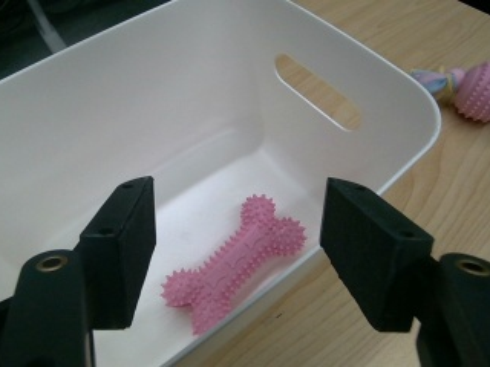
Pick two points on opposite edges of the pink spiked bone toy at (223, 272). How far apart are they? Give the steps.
Actual size ≈ 9.7 cm
Opposite edges: (188, 307), (280, 217)
Apparent size = √((280 - 188)² + (307 - 217)²) = 129 px
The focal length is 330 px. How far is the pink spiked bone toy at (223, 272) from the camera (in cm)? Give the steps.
Depth = focal length · actual size / apparent size = 330 · 9.7 / 129 = 24.8 cm
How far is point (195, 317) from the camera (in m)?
0.24
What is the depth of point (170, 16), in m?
0.23
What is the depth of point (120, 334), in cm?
25.5
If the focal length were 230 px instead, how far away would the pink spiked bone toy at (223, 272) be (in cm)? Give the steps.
Depth = focal length · actual size / apparent size = 230 · 9.7 / 129 = 17.3 cm
